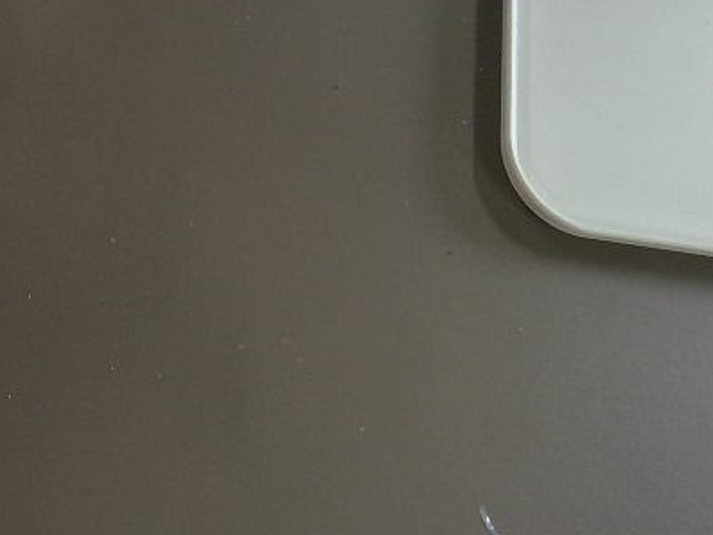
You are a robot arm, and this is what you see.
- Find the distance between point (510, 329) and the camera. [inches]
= 11.6
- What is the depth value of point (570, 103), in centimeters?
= 32.5
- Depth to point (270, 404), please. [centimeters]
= 26.4
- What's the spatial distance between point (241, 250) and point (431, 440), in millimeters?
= 89
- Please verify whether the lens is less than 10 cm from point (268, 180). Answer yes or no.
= No.
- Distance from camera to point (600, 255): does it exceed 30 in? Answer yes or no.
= No.
